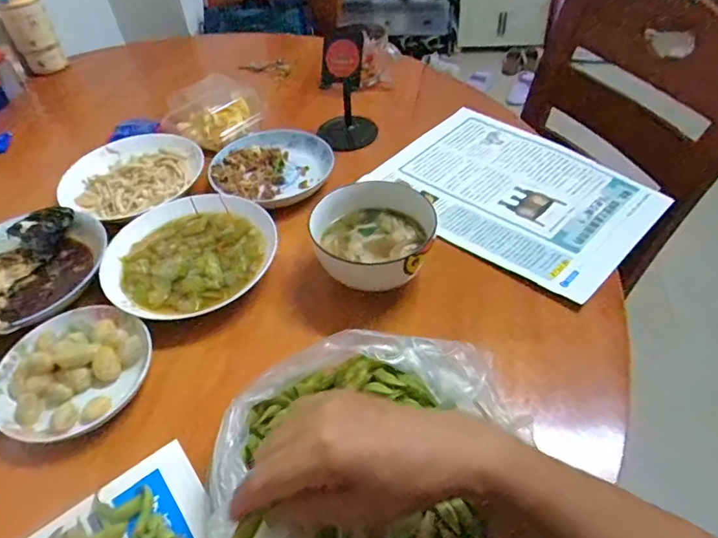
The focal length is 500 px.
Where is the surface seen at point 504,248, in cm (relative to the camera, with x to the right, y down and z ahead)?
(16.9, -2.4, 60.0)

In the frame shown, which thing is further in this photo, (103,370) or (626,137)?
(626,137)

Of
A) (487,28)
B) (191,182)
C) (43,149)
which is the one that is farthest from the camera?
(487,28)

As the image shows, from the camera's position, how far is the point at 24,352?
50.6cm

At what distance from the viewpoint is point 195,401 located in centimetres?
50.9

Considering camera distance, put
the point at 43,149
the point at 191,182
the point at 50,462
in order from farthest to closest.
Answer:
the point at 43,149 > the point at 191,182 > the point at 50,462

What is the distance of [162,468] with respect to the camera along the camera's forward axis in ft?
1.408

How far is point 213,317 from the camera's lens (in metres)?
0.556

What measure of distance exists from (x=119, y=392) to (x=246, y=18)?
1337 mm

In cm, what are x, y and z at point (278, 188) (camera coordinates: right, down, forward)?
(-11.4, -11.3, 69.7)

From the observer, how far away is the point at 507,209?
654mm

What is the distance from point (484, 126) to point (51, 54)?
95.3 centimetres

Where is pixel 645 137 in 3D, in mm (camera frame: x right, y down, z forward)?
(448, -207, 815)

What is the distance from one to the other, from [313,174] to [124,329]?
33.6 centimetres

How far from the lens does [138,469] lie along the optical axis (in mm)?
428

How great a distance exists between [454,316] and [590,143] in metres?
0.548

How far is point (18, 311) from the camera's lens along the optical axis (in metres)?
0.573

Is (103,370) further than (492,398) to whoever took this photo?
Yes

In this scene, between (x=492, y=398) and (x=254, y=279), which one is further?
(x=254, y=279)

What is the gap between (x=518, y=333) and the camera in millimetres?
537

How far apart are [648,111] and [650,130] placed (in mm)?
39

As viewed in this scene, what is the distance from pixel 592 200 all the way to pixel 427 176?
0.214 meters

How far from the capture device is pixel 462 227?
637 mm
